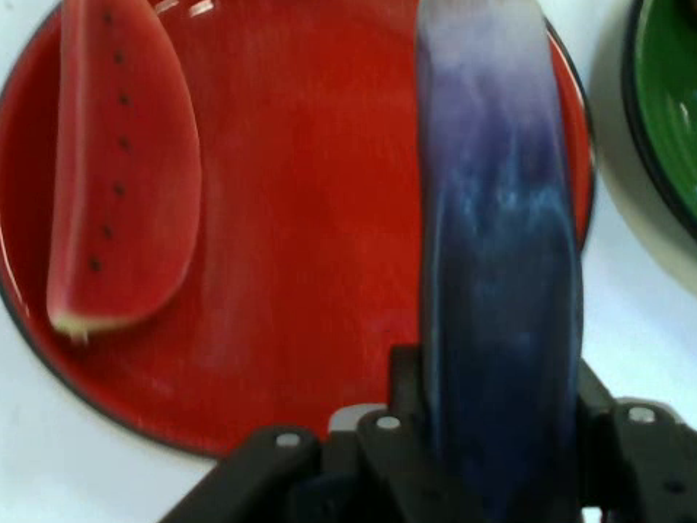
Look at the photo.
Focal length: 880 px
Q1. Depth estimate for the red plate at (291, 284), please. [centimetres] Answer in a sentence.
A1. The red plate at (291, 284) is at a depth of 37.2 centimetres.

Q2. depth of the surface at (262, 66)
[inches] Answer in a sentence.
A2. The surface at (262, 66) lies at roughly 15.7 inches from the camera.

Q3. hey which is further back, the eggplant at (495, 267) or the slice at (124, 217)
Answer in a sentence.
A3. Looking at the eggplant at (495, 267) and the slice at (124, 217), the one further back is the slice.

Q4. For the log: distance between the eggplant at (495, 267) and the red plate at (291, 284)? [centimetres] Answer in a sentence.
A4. The estimated distance from the red plate at (291, 284) to the eggplant at (495, 267) is 22.7 centimetres.

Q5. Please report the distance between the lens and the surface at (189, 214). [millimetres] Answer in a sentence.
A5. The z-distance from the camera to the surface at (189, 214) is 362 millimetres.

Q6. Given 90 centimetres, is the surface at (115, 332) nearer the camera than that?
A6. yes

